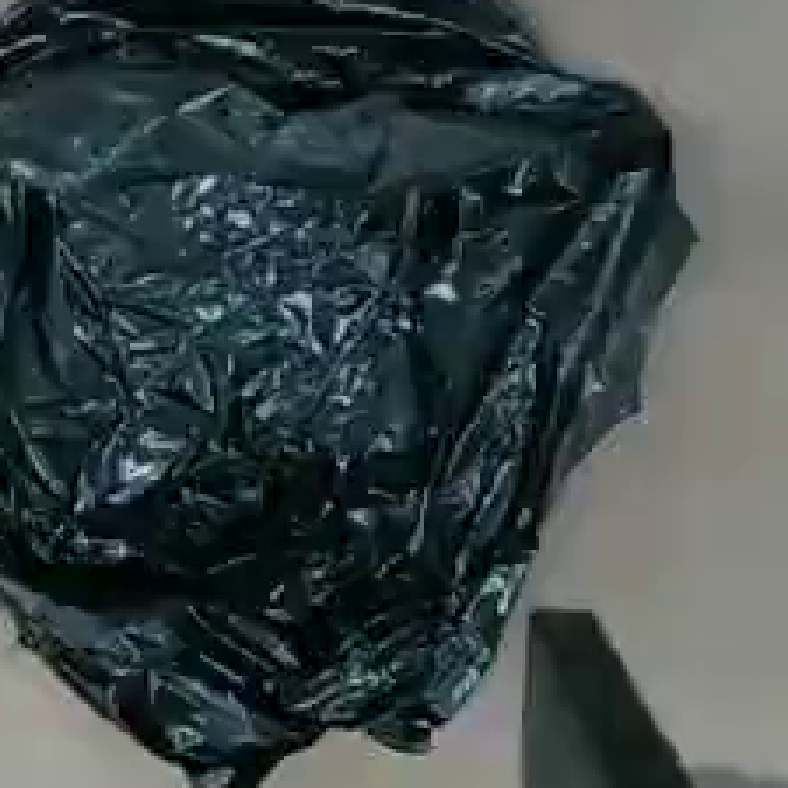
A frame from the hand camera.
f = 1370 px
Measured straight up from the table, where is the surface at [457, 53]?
Its height is 35 mm.
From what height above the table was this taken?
It's 584 mm up.
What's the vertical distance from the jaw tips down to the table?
The tips are 446 mm up.
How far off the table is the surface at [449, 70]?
Its height is 34 mm.
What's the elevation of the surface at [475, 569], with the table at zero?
It's 45 mm up.
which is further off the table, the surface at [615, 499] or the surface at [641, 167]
The surface at [641, 167] is higher.
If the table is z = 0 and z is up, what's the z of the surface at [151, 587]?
Its height is 31 mm.
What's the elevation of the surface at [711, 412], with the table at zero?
Its height is 0 mm.
